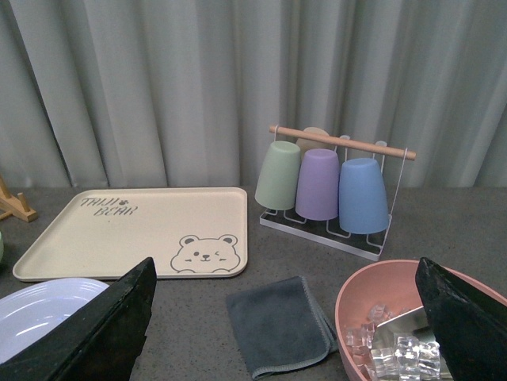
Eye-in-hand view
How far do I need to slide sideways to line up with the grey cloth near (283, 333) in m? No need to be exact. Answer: right by 0.03 metres
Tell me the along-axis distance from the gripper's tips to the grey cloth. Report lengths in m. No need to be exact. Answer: ~0.19 metres
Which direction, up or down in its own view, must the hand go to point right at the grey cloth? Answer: down
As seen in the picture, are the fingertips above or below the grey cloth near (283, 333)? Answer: above
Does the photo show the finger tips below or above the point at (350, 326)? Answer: above
